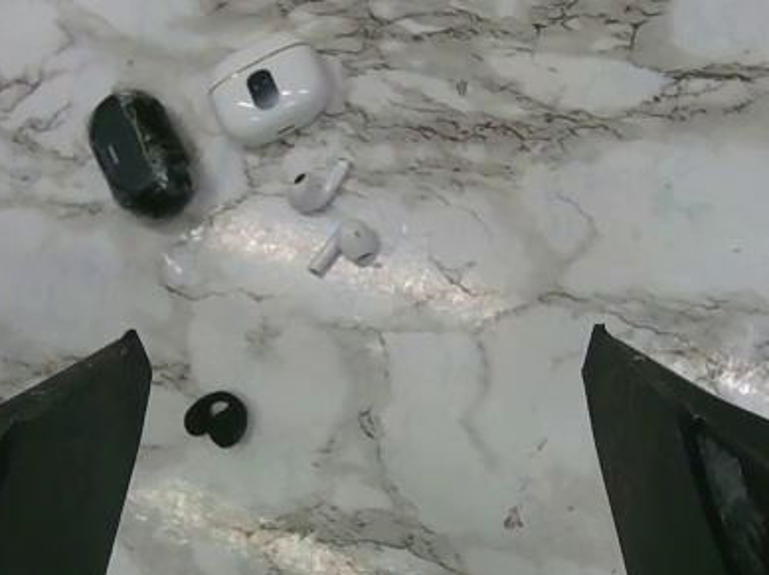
the charging case grip opening - 2.1 in
the charging case camera depth - 13.4 in
